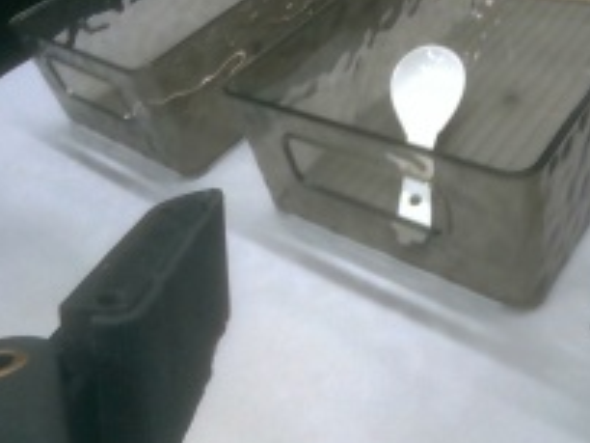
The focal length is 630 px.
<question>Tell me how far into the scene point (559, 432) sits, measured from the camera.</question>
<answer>The camera is 21.3 cm from point (559, 432).</answer>
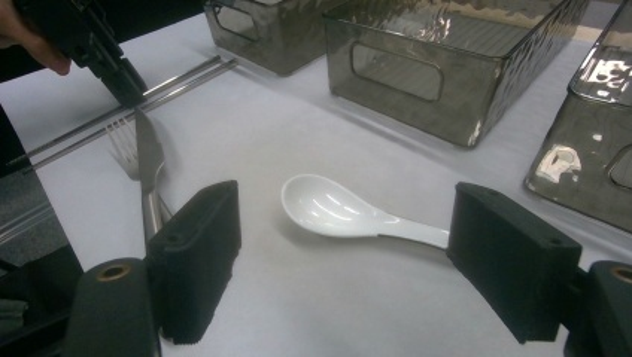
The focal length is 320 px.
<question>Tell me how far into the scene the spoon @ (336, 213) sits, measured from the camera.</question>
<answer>The camera is 21.0 cm from the spoon @ (336, 213).</answer>
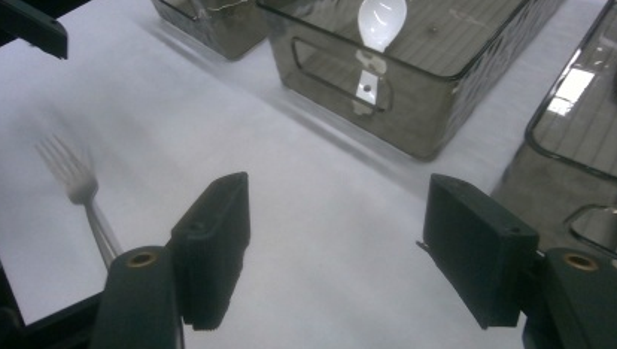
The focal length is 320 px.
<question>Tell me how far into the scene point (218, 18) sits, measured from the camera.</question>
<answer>The camera is 27.8 cm from point (218, 18).</answer>
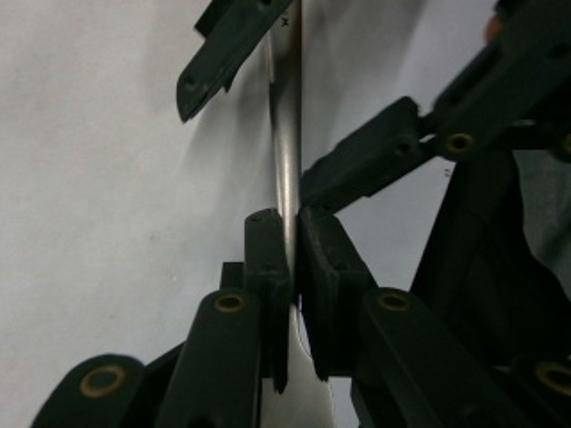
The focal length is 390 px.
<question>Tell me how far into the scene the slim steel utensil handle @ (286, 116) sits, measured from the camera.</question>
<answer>The camera is 9.9 cm from the slim steel utensil handle @ (286, 116).</answer>
